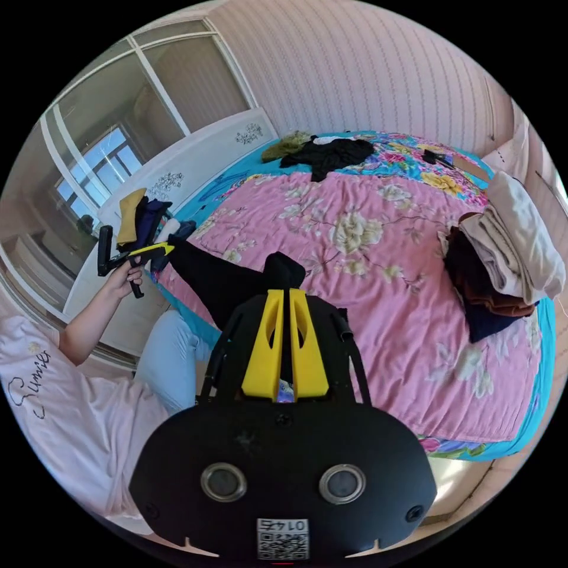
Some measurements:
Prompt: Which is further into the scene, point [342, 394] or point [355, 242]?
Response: point [355, 242]

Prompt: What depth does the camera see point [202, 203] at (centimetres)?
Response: approx. 102.6 centimetres

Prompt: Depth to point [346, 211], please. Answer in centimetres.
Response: approx. 50.9 centimetres

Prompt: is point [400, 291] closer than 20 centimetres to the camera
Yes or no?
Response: no

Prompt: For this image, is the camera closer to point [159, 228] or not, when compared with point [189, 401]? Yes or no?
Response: no

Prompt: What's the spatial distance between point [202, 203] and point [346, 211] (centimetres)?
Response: approx. 102.3 centimetres

